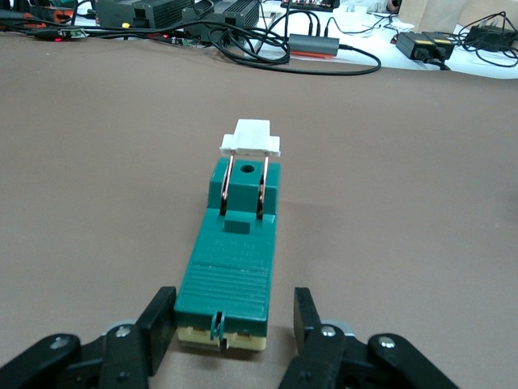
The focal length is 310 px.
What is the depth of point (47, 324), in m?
0.16
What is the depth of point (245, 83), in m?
0.45
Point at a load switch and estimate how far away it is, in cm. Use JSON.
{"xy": [235, 259], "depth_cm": 16.2}
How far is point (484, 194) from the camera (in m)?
0.27
